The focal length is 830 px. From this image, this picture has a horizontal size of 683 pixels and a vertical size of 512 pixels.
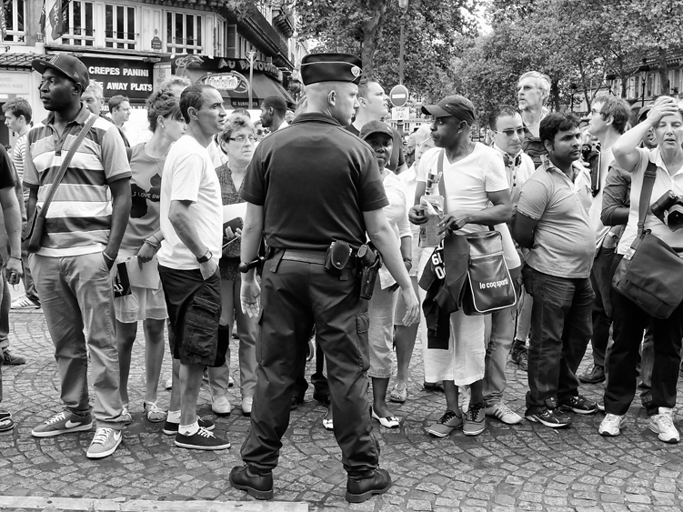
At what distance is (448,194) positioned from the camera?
5608mm

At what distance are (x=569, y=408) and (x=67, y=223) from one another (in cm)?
376

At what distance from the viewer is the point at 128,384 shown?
6.73 meters

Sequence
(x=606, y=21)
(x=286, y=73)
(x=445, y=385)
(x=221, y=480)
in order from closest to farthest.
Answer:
(x=221, y=480) → (x=445, y=385) → (x=606, y=21) → (x=286, y=73)

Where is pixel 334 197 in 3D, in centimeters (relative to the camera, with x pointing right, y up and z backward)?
(-4, 30, -432)

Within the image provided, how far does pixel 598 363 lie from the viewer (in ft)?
23.2

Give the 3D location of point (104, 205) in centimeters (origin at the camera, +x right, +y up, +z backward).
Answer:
(-152, 33, -530)

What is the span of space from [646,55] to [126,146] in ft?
144

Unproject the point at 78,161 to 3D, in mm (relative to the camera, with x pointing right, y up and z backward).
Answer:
(-1640, 590, -5172)

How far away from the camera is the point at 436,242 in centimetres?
572

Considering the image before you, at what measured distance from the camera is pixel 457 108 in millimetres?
5476

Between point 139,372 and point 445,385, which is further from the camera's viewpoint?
point 139,372

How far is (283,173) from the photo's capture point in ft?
14.2

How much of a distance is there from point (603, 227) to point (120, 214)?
412 centimetres

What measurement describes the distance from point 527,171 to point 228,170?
8.52 ft

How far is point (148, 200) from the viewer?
5.91 m

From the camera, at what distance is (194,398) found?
5218 millimetres

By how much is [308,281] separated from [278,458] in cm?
128

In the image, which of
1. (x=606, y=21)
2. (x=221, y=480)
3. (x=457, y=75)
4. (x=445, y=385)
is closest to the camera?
(x=221, y=480)

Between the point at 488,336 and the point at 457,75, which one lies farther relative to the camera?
the point at 457,75

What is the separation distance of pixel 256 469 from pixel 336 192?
154cm

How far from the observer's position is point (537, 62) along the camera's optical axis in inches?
2215

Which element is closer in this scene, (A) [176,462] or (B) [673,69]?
(A) [176,462]
